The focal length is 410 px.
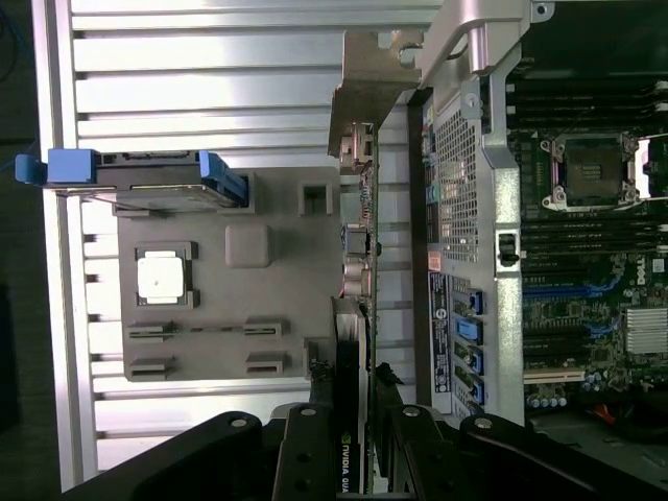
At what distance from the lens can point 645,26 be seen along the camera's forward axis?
29.1 centimetres

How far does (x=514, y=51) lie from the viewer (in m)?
0.260

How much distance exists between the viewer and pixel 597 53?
1.121ft

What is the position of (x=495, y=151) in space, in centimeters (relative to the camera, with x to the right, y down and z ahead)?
(10.2, -6.5, 25.8)

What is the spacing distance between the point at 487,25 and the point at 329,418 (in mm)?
249

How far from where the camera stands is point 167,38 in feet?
1.327

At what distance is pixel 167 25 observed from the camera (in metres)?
0.404

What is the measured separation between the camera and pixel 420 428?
10.1cm

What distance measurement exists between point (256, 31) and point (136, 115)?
0.478 feet

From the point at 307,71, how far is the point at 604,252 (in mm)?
345

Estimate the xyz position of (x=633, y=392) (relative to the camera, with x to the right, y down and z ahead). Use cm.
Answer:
(29.2, 13.4, 39.6)

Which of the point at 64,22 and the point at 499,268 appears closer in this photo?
the point at 499,268

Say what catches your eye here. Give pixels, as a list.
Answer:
- gpu (355, 271)

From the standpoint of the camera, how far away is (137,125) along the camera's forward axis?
40.7cm

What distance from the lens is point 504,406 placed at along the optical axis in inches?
9.88

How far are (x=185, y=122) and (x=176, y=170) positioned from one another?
181 mm

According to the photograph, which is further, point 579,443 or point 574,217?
point 574,217

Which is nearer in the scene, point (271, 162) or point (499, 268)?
point (499, 268)
